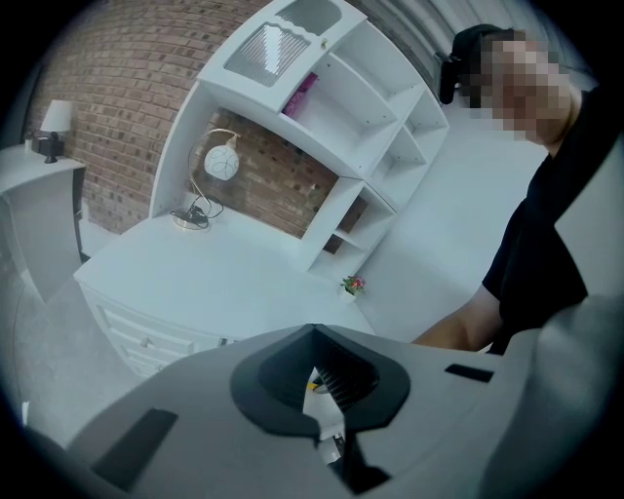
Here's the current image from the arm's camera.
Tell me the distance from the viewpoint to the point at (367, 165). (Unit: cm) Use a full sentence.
Seen from the camera, the point at (367, 165) lies at a depth of 56.0 centimetres.

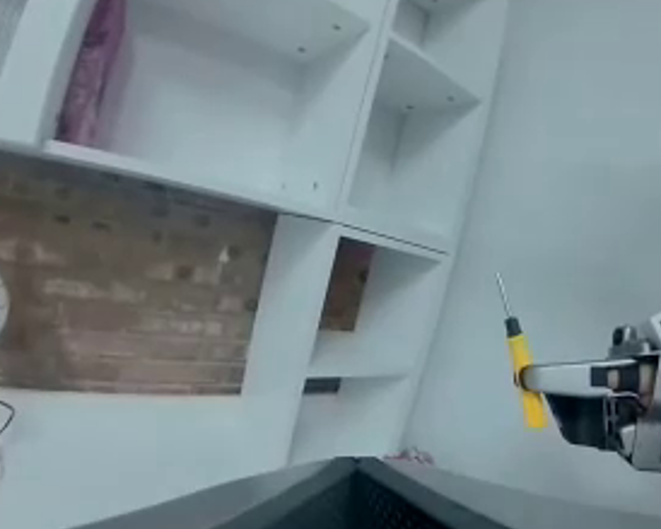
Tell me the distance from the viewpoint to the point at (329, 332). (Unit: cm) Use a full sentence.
Seen from the camera, the point at (329, 332) lies at a depth of 90.0 centimetres.

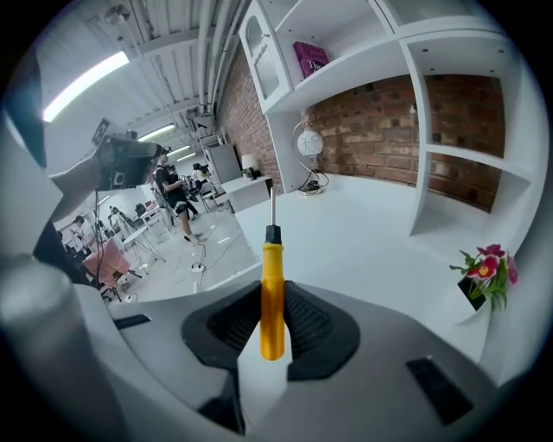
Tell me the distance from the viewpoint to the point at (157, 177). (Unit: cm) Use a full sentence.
Seen from the camera, the point at (157, 177) lies at a depth of 153.5 centimetres.

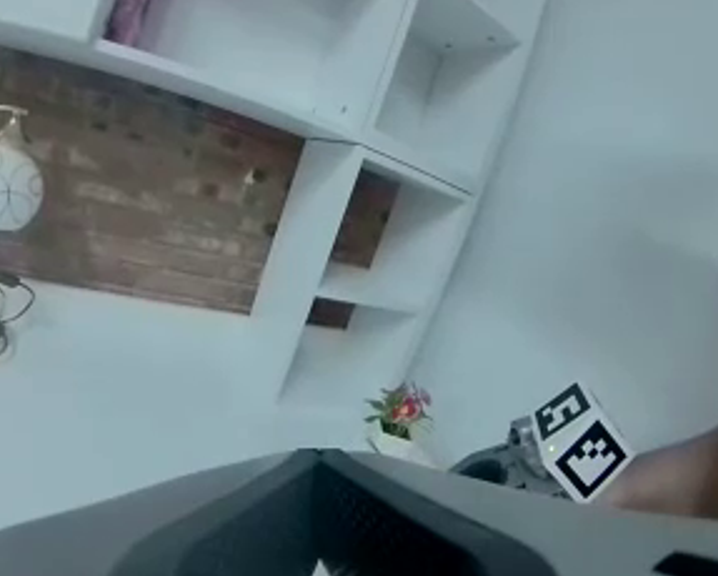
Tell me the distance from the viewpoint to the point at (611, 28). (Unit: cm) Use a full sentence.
Seen from the camera, the point at (611, 28) lies at a depth of 68.1 centimetres.

